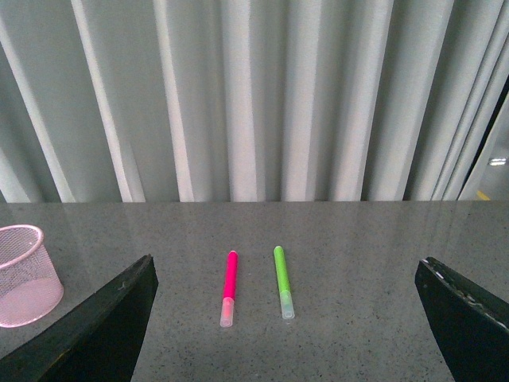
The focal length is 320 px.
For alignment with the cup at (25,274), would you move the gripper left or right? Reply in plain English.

Horizontally, the cup at (25,274) is offset from the gripper to the left.

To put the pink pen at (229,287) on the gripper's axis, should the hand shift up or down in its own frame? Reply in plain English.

In the gripper's own frame, pointing straight at the pink pen at (229,287) requires the gripper to move down.

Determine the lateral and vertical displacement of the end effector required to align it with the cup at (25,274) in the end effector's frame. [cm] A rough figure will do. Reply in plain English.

In gripper coordinates, pointing the fingers straight at the cup at (25,274) calls for a shift of 28 centimetres left and 20 centimetres down.

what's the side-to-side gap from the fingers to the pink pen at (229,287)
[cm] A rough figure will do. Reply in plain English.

To be in line with the pink pen at (229,287), the fingertips should slide 4 centimetres left.

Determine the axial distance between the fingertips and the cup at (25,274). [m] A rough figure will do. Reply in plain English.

The forward offset of the cup at (25,274) from the gripper's fingertips along the gripper's pointing direction is 0.19 metres.

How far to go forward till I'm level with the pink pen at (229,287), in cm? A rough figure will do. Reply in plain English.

Measured along the approach axis, the fingertips are short of the pink pen at (229,287) by 24 centimetres.

